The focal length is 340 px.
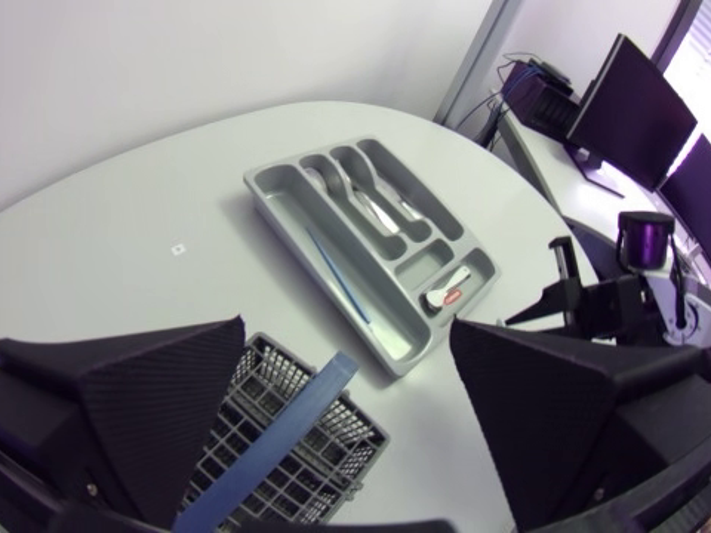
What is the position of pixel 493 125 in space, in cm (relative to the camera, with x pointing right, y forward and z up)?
(59.4, 124.9, 59.0)

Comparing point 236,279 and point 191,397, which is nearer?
point 191,397

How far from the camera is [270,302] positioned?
425 mm

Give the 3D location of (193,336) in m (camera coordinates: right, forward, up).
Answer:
(-0.039, 0.073, -0.018)

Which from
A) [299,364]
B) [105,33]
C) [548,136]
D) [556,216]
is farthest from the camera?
[548,136]

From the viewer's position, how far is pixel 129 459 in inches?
1.86

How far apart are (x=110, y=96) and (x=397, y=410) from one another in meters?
0.65

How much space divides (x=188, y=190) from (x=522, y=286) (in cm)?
61.8

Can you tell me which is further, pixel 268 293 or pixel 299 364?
pixel 268 293

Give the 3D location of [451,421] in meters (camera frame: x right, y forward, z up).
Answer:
(0.127, 0.402, -0.207)

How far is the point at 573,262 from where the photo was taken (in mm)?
290

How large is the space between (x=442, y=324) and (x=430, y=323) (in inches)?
1.99

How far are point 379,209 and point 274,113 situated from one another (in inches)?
13.15

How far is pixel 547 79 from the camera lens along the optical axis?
0.96m

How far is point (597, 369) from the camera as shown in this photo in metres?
0.04

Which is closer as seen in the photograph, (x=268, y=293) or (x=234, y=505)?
(x=234, y=505)

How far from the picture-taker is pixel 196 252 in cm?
43.0

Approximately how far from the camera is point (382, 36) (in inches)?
28.82

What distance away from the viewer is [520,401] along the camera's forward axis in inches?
2.63

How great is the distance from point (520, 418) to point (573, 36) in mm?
2006

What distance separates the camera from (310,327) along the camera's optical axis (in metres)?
0.42

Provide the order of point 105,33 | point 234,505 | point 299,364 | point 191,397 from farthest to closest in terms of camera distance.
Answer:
point 105,33 → point 299,364 → point 234,505 → point 191,397

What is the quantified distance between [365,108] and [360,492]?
80.1 cm
